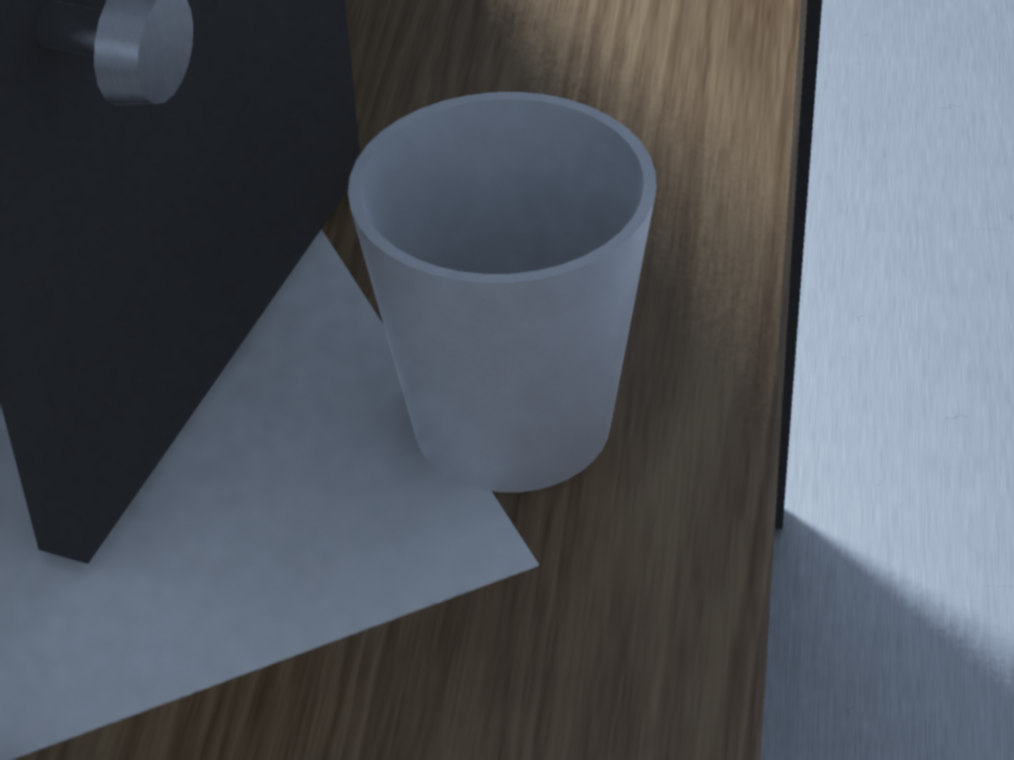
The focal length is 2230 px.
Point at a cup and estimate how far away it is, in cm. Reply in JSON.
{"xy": [515, 338], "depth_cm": 51.9}
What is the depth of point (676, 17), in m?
0.72
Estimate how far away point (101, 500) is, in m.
0.55
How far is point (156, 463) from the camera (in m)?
0.57
